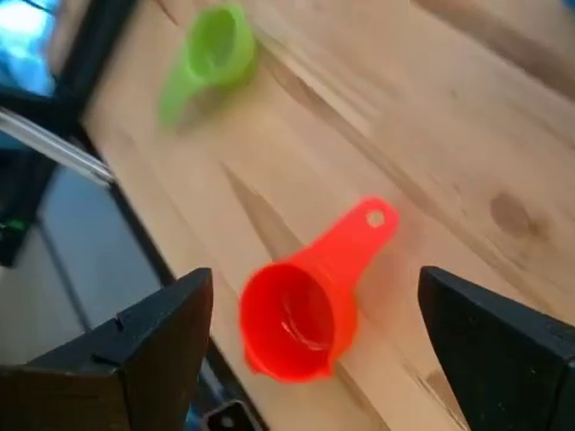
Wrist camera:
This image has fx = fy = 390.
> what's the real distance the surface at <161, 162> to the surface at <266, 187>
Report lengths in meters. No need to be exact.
Approximately 0.15 m.
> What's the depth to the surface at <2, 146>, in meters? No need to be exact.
Approximately 0.56 m.
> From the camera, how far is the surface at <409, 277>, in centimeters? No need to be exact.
Approximately 26 cm.
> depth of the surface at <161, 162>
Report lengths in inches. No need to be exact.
Approximately 16 in.
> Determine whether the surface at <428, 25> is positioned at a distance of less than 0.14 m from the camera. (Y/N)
N.
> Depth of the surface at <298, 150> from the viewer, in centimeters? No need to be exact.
Approximately 32 cm.
